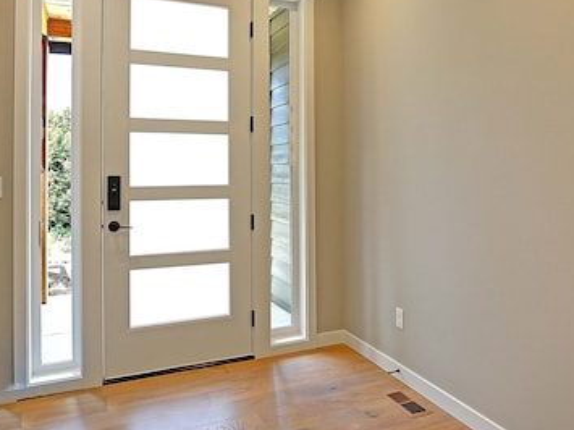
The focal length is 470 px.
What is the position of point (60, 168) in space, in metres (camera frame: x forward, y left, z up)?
(4.05, 1.94, 0.41)

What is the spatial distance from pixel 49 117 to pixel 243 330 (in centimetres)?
191

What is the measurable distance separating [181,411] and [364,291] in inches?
52.4

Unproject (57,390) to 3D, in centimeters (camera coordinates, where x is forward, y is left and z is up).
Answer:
(273, 126, -95)

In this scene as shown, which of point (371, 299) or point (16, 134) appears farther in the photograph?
point (371, 299)

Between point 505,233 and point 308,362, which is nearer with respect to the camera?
point 505,233

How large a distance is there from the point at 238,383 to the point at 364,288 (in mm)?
993

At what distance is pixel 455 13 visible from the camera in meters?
2.23

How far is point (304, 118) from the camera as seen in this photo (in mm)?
3163

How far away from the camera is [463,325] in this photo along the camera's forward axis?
236cm

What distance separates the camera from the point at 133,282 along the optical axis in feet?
9.40

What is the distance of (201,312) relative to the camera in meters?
3.05

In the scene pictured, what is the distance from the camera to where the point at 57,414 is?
251cm

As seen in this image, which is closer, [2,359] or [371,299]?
[2,359]

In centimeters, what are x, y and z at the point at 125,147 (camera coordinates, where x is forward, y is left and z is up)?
(275, 95, 41)

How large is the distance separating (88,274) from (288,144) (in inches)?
59.8

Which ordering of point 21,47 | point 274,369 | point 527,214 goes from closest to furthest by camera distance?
1. point 527,214
2. point 21,47
3. point 274,369

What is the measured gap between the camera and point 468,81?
220 centimetres

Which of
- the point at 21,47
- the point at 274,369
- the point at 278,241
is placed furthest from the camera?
the point at 278,241

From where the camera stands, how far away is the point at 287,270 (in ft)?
11.4

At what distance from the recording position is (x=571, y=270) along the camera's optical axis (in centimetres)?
180

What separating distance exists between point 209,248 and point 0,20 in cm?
173

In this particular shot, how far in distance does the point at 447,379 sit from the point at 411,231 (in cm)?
78
